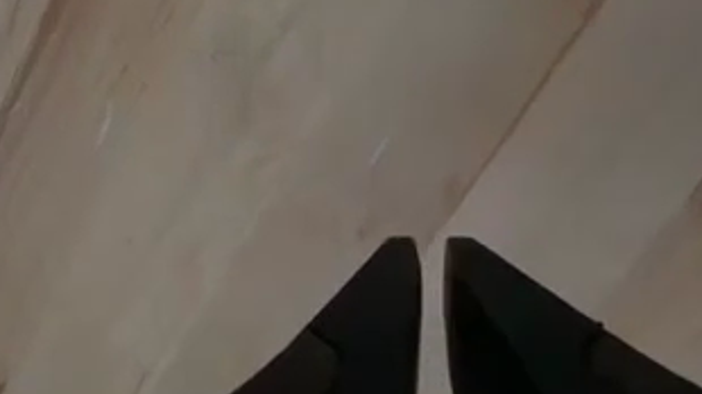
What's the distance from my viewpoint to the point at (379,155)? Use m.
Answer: 0.207 metres
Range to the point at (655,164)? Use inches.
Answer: 7.3 inches
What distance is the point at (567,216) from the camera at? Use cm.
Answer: 19.6 centimetres
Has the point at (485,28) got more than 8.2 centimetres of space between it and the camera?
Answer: yes
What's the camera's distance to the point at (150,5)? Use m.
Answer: 0.215 metres
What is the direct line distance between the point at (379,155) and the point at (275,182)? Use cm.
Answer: 3.3 centimetres
